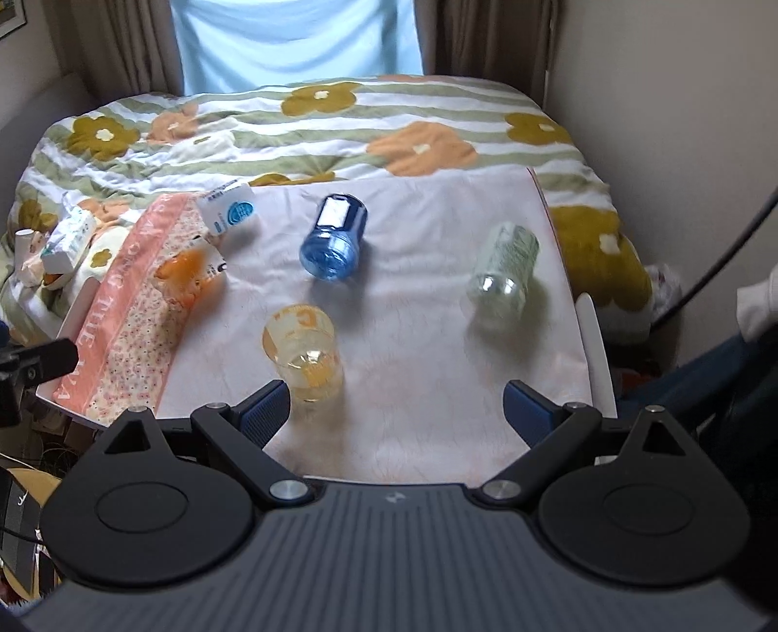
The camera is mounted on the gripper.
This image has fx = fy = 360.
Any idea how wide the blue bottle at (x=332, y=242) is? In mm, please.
The blue bottle at (x=332, y=242): about 57 mm.
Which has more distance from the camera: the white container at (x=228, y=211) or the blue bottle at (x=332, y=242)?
My answer is the white container.
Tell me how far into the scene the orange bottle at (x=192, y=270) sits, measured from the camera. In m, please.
Depth: 0.363 m.
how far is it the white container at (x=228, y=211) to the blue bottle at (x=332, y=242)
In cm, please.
My estimate is 17.3 cm.
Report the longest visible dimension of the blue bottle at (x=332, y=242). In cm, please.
10.1 cm, roughly.
